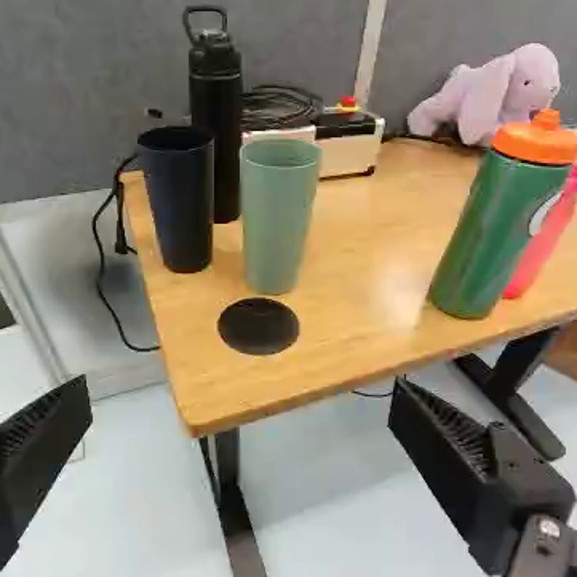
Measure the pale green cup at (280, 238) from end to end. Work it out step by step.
Real size ≈ 18.1 cm
Edge pixels: (280, 138), (280, 293)
Apparent size = 293 − 138 = 155 px
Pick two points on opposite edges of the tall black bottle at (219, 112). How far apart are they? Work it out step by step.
Real size ≈ 6.6 cm
Edge pixels: (192, 115), (240, 111)
Apparent size = √((240 − 192)² + (115 − 111)²) = 48 px
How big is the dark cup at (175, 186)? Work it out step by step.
Real size ≈ 17.9 cm
Edge pixels: (175, 127), (175, 270)
Apparent size = 270 − 127 = 143 px
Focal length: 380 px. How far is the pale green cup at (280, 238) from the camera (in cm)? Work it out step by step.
Depth = focal length × real size ÷ apparent size = 380 × 18.1 ÷ 155 = 44.4 cm
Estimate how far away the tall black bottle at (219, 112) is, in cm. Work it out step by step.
Depth = focal length × real size ÷ apparent size = 380 × 6.6 ÷ 48 = 52.2 cm
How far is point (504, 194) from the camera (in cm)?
35.4
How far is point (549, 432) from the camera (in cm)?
105.9
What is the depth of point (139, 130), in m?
0.780
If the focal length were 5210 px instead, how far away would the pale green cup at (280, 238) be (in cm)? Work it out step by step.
Depth = focal length × real size ÷ apparent size = 5210 × 18.1 ÷ 155 = 608.4 cm
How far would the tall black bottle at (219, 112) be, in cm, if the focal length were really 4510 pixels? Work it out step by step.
Depth = focal length × real size ÷ apparent size = 4510 × 6.6 ÷ 48 = 620.1 cm
